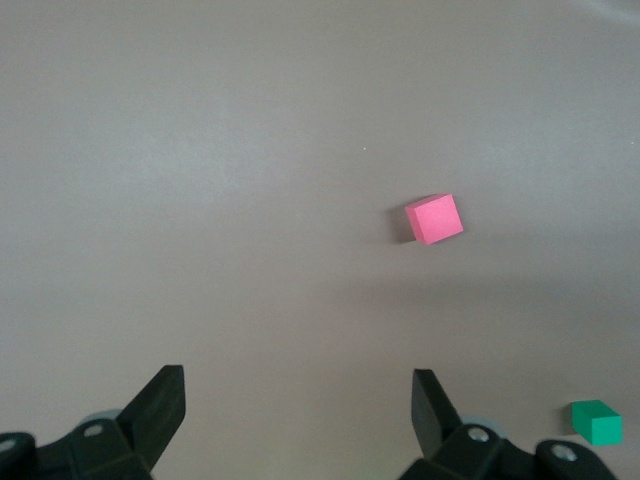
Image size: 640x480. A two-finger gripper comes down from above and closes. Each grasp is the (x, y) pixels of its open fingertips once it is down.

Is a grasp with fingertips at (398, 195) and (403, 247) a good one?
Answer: No

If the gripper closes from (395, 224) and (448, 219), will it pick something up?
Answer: No

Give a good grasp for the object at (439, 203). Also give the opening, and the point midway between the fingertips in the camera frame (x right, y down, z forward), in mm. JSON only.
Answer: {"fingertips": [[419, 193], [443, 243]], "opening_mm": 88, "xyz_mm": [168, -40, 603]}

